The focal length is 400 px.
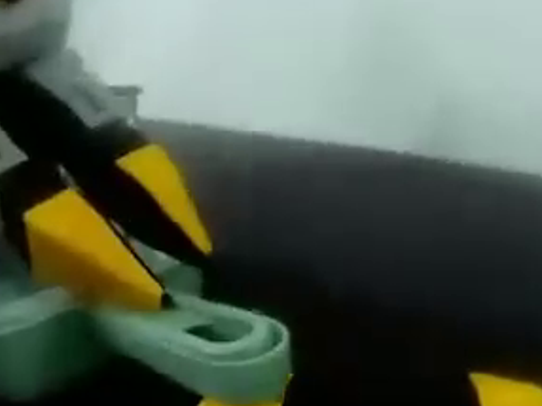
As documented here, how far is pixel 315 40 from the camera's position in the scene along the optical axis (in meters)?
0.652

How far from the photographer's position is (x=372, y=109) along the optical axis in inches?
24.82

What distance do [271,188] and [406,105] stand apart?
329 mm

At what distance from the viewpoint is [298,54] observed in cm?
67.9

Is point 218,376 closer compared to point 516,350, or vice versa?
point 218,376

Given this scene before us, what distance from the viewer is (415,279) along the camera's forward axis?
217mm

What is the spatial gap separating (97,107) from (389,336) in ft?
0.539

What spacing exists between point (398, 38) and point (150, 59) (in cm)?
59.5

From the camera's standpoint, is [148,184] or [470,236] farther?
[470,236]

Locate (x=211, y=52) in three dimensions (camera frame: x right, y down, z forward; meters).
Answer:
(-0.135, -0.305, 0.787)

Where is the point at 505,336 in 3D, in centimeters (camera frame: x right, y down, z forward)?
(10.7, 6.6, 16.0)

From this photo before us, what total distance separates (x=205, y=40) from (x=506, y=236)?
711 mm

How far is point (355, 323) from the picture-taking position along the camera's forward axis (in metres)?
0.186

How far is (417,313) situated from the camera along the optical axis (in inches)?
7.43

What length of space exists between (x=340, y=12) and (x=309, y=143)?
229mm

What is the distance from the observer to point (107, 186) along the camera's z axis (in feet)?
0.468

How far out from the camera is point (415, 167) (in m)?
0.495

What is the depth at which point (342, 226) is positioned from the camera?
0.973 feet

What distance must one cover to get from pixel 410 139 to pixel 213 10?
1.578 feet

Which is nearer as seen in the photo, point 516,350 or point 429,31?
point 516,350

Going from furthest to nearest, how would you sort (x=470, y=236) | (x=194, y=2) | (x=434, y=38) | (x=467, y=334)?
(x=194, y=2), (x=434, y=38), (x=470, y=236), (x=467, y=334)

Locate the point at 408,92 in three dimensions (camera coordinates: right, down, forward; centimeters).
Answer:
(21.1, -17.6, 58.8)

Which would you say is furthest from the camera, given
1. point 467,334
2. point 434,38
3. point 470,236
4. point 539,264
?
point 434,38
